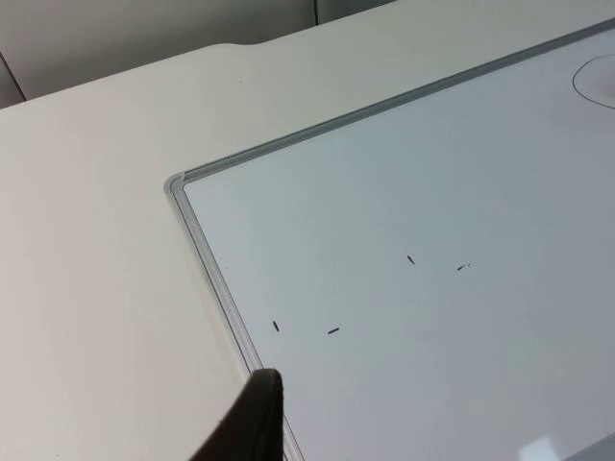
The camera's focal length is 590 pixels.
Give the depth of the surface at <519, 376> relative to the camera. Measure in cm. 40.3 centimeters from the camera.
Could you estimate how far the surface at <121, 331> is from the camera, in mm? Somewhere near 462 millimeters.
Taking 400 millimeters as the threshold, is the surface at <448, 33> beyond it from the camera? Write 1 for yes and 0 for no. 1
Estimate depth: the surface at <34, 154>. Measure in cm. Close to 62.5 centimeters.
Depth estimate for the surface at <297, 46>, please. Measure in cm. Approximately 72.2 centimeters.
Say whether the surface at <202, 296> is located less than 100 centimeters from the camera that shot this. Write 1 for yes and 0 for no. 1
